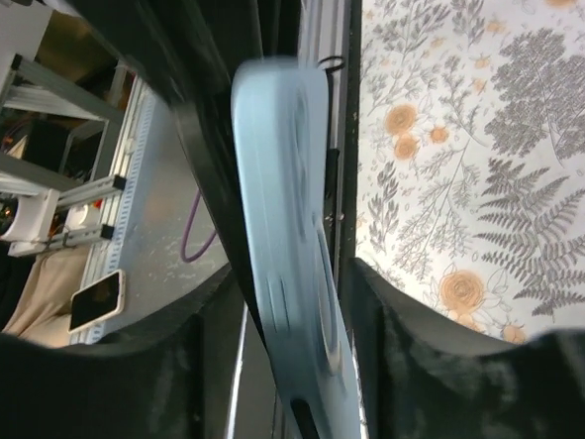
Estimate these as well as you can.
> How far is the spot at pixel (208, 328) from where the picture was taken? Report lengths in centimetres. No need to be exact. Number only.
9
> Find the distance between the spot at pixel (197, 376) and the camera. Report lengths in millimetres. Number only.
83
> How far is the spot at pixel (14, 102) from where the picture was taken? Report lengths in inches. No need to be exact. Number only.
82
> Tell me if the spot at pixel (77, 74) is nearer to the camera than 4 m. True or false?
true
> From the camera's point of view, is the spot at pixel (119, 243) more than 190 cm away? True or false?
false
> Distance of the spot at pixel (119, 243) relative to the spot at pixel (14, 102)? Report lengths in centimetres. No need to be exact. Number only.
191
